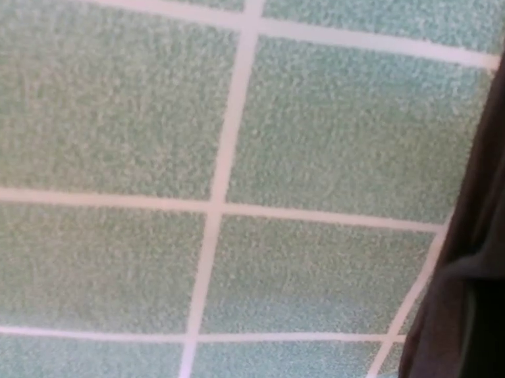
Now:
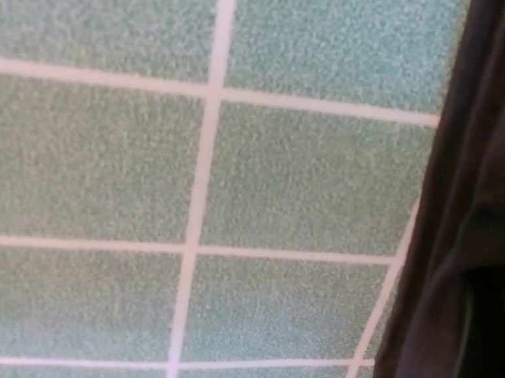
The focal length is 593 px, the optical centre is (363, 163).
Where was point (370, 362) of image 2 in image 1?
[403, 339]
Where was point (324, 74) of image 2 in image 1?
[381, 0]
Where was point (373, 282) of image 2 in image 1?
[416, 252]
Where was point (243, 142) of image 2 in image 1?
[282, 83]
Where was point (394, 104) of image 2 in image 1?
[459, 42]
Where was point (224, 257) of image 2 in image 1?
[253, 218]
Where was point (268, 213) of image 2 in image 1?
[305, 170]
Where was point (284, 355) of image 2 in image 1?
[313, 330]
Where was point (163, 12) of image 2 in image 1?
out of view
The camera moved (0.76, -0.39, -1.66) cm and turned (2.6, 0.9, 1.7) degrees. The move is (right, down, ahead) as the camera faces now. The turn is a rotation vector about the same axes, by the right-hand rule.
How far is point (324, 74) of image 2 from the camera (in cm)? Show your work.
Match in image 1: (381, 0)
Lens distortion: small
With the camera's turn undone = (381, 0) rotated by (-2.6, -0.9, -1.7) degrees = (367, 28)
Shift in y = 28 − 74 = -46 px
Pixels from centre = 28 − 163 = -135 px
Depth = (focal length × move down − pixels from centre × move ahead) / shift = (593 × (-0.39) − (-135) × (-1.66)) / (-46) = (-231.27 − 224.1) / (-46) = -455.37 / (-46) = 9.9 cm
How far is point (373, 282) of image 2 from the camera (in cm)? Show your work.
Match in image 1: (416, 252)
Lens distortion: small
With the camera's turn undone = (416, 252) rotated by (-2.6, -0.9, -1.7) degrees = (410, 278)
Shift in x = 410 − 373 = 37 px
Pixels from centre = 410 − 363 = 47 px
Depth = (focal length × move right − pixels from centre × move ahead) / shift = (593 × 0.76 − 47 × (-1.66)) / 37 = (450.68 − (-78.02)) / 37 = 528.7 / 37 = 14.3 cm
